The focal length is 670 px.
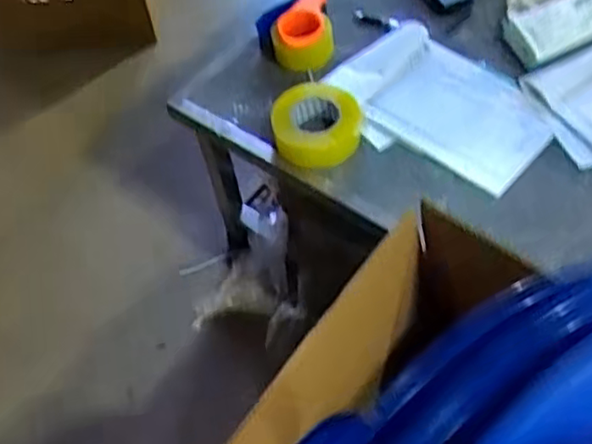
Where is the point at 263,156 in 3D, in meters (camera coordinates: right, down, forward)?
(-0.052, -0.105, 1.065)

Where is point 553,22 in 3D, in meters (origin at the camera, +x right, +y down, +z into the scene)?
(0.423, -0.329, 1.093)

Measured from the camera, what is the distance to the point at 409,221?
29.63 inches

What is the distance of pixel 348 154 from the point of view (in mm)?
1043

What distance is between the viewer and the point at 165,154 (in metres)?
1.425

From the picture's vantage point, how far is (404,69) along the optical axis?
114.6 cm

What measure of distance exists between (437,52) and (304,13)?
24.0 centimetres

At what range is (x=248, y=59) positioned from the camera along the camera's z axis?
1120mm

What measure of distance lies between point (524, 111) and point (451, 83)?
0.427 ft

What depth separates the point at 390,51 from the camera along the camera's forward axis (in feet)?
3.764

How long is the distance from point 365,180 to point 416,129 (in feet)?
0.367

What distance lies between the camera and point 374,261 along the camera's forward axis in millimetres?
753

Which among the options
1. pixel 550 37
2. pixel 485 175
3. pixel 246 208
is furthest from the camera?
pixel 246 208

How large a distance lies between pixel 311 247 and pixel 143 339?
17.73 inches

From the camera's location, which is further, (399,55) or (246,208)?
(246,208)

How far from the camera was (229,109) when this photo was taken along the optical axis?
1.192 meters

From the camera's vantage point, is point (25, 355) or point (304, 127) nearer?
point (304, 127)

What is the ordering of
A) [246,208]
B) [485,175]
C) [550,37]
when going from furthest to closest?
[246,208]
[550,37]
[485,175]

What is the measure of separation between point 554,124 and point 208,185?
72.6cm

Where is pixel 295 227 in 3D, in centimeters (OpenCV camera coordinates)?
(-0.1, 1.1, 134.1)

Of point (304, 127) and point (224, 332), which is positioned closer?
point (304, 127)

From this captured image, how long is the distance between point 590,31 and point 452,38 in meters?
0.228

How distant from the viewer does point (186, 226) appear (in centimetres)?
149.6
